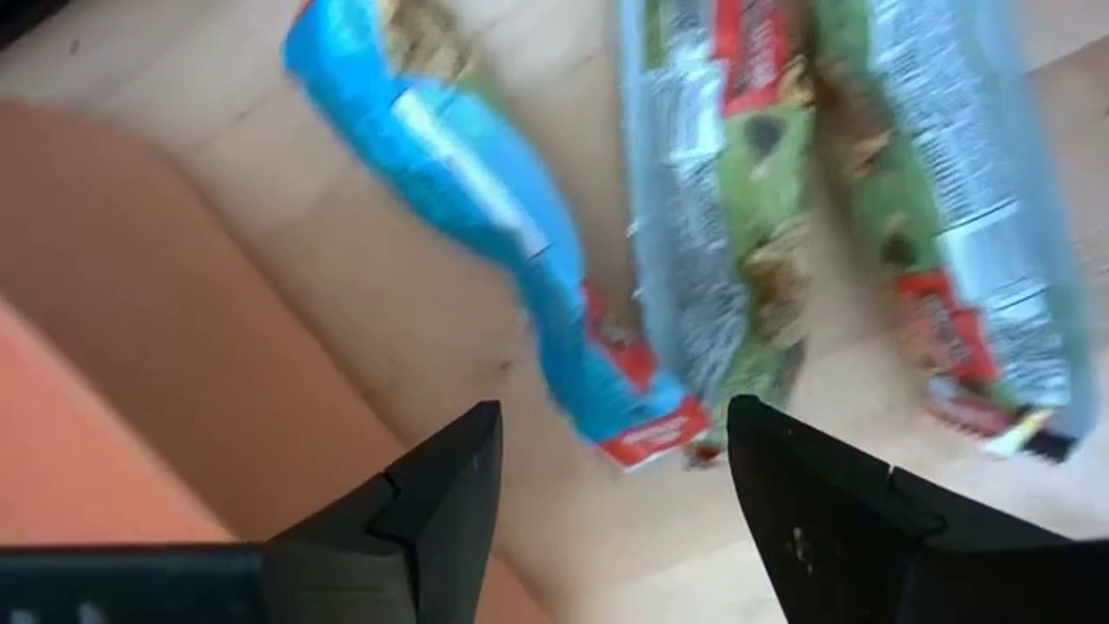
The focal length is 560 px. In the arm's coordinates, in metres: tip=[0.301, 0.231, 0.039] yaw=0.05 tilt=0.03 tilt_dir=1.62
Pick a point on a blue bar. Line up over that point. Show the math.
Blue bar: pixel (466, 174)
Where the gripper would land: (604, 380)
Error right in the image ~ -0.029 m
Error up in the image ~ 0.044 m
Image right, in the arm's axes = (cos(yaw), sin(yaw)) = (cos(0.05), sin(0.05)) = (0.999, 0.050)
Image up, in the arm's axes = (-sin(yaw), cos(yaw)) = (-0.050, 0.999)
Move = error right * image right + error up * image up = -0.029 * (0.999, 0.050) + 0.044 * (-0.050, 0.999) = (-0.031, 0.043) m
Goal = tip + move = (0.301, 0.231) + (-0.031, 0.043) = (0.270, 0.274) m
Length of the move = sqrt((-0.031)**2 + 0.043**2) = 0.053 m
Lined up before the move (within 0.02 m)? 0.053 >= 0.02, so no
